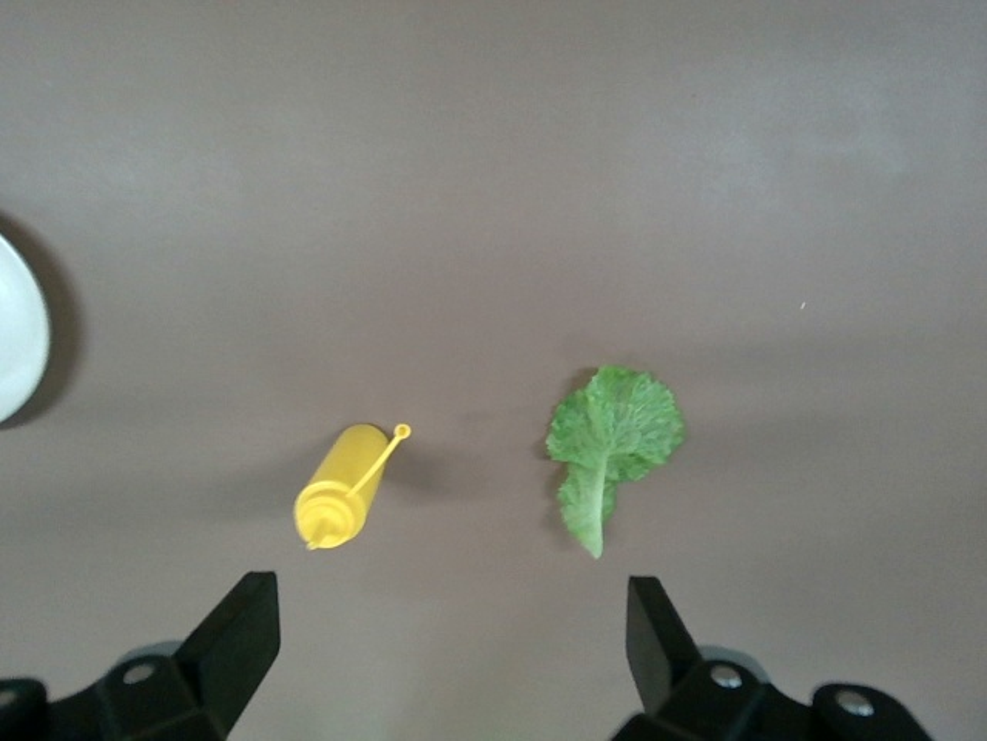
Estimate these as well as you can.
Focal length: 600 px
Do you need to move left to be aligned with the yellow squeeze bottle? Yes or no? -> Yes
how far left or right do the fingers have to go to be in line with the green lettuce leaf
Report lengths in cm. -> right 12.3
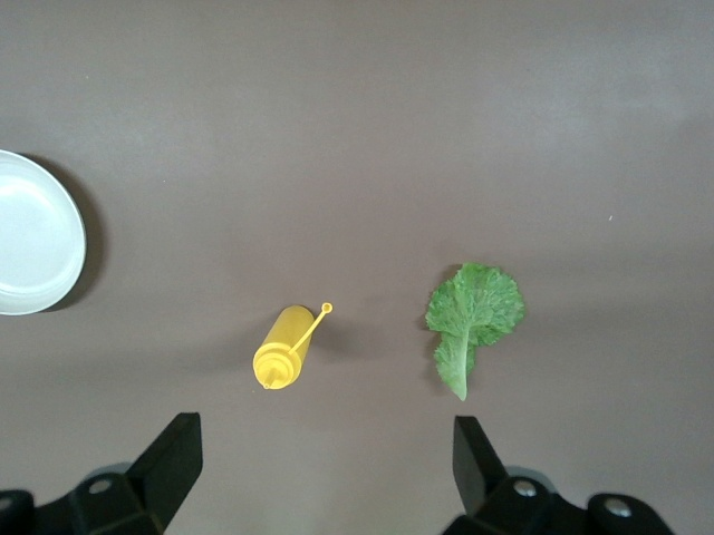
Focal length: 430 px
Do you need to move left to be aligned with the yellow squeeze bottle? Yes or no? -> Yes
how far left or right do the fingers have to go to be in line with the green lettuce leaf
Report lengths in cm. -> right 16.0
